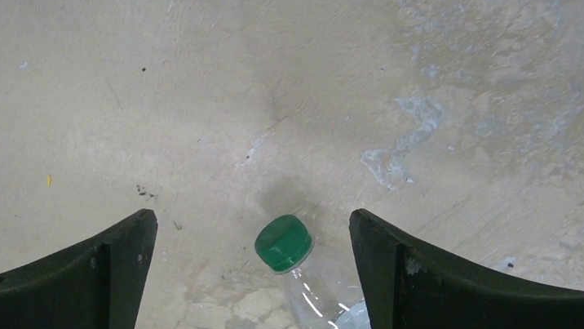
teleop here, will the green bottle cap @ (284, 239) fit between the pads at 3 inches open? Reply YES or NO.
YES.
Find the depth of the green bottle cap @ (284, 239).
That's 19.5 centimetres.
